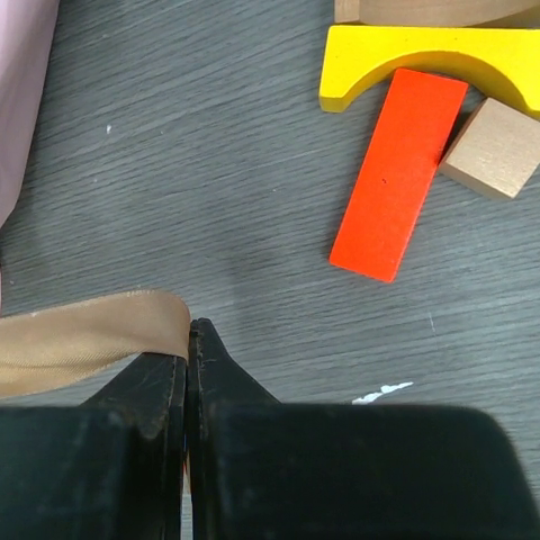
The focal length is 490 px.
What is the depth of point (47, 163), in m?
0.235
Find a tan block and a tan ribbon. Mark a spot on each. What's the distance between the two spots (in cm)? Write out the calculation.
Tan block: at (498, 151), depth ≈ 15.8 cm
Tan ribbon: at (21, 354), depth ≈ 12.0 cm
Gap in the image plane ≈ 15.4 cm
Depth gap = 15.8 - 12.0 = 3.8 cm
Straight-line distance = √(gap in the image plane² + depth gap²) = √(15.4² + 3.8²) = 15.9 cm
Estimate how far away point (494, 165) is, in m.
0.159
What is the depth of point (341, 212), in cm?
19.8
